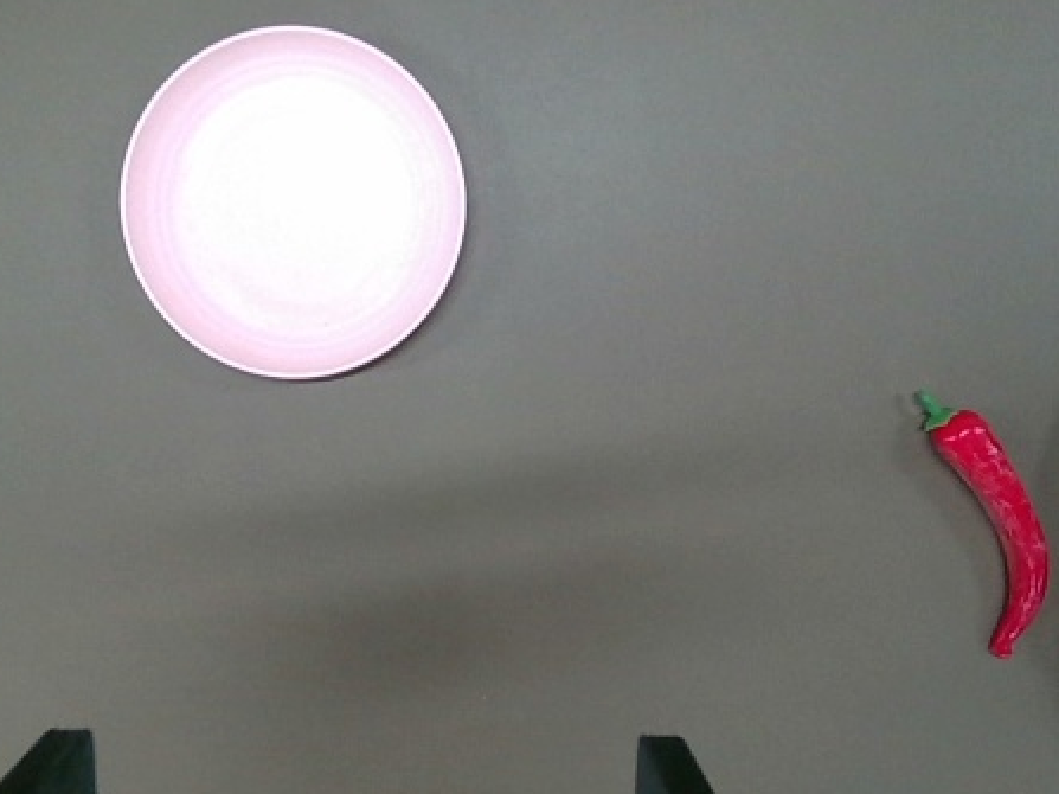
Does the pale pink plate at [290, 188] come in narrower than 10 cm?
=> no
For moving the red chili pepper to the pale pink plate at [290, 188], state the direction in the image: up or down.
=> up
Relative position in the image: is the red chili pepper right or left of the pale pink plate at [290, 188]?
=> right
